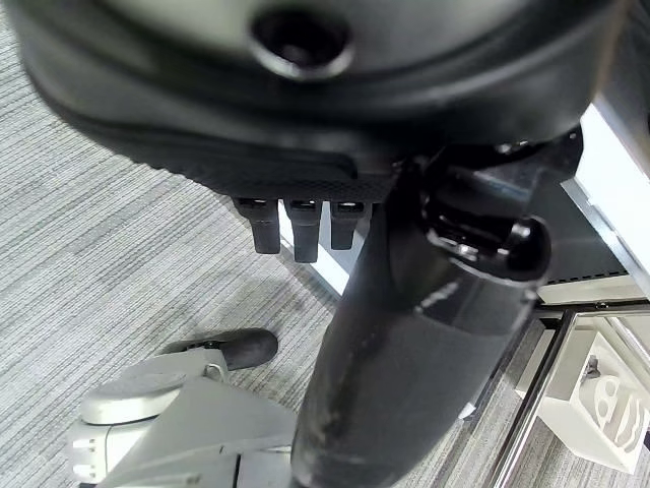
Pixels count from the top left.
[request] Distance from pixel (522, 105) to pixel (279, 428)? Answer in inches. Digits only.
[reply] 6.4
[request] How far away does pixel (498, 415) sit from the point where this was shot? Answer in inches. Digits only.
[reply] 31.3
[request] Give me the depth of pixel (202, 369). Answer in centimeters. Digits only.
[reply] 29.9
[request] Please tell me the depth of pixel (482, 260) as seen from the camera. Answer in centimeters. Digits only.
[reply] 6.6
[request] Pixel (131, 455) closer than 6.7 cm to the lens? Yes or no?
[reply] No
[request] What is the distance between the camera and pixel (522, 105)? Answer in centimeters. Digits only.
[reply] 5.3
